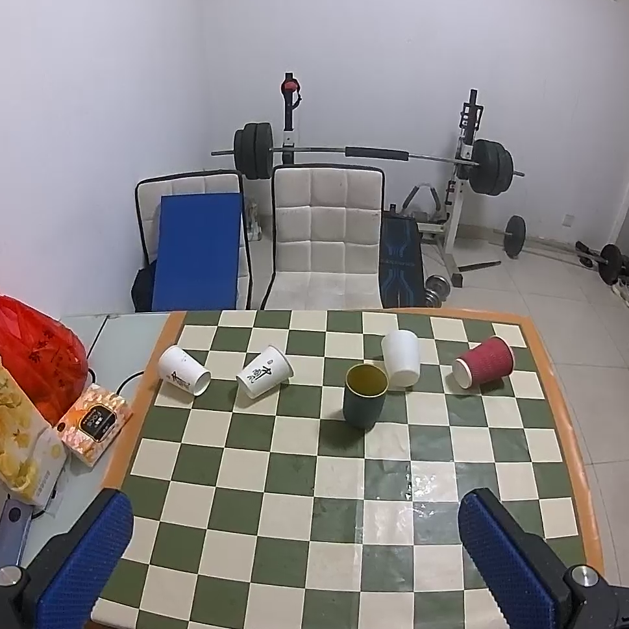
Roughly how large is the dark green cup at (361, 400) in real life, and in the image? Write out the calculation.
Physical size ~ 10.9 cm
Opposite edges: (355, 426), (371, 365)
Size in the image = sqrt((371 - 355)**2 + (426 - 365)**2) = 63 px
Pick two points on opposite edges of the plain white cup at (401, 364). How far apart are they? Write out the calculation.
Physical size ~ 11.0 cm
Opposite edges: (399, 330), (403, 387)
Size in the image = sqrt((403 - 399)**2 + (387 - 330)**2) = 57 px
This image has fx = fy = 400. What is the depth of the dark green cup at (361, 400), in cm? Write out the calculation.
Distance = focal length * physical size / size in the image = 400 * 10.9 / 63 = 69.2 cm
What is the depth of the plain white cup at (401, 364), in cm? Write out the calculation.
Distance = focal length * physical size / size in the image = 400 * 11.0 / 57 = 77.2 cm
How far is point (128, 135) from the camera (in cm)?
113.2
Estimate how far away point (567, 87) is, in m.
1.537
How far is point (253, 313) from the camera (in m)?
0.907
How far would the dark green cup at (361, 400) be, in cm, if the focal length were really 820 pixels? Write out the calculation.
Distance = focal length * physical size / size in the image = 820 * 10.9 / 63 = 141.9 cm
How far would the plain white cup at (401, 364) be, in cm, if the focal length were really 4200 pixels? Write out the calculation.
Distance = focal length * physical size / size in the image = 4200 * 11.0 / 57 = 810.5 cm
